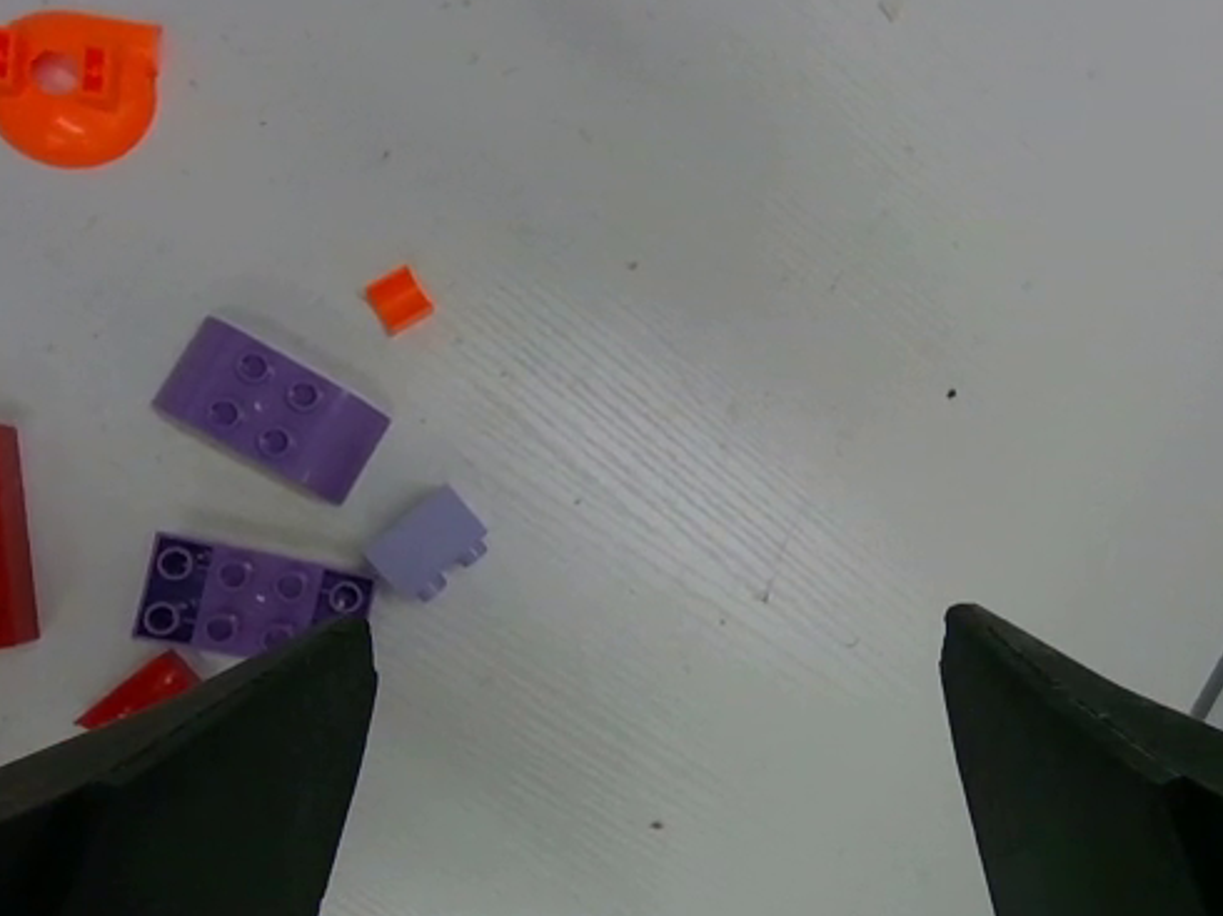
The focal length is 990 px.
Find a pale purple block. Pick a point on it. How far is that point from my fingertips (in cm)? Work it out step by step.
Where the fingertips would meet: pixel (657, 634), depth ≈ 14.9 cm
Pale purple block: pixel (233, 388), depth ≈ 28.7 cm
Ahead = object depth - fingertip depth = 28.7 - 14.9 = 13.8 cm
Right of the fingertips ≈ -12.9 cm
Down from the fingertips ≈ -5.4 cm
Total distance = √(ahead² + right² + down²) = √(13.8² + (-12.9)² + (-5.4)²) = 19.6 cm
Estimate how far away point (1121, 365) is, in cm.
39.2
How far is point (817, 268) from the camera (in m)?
0.357
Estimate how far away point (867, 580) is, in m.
0.361
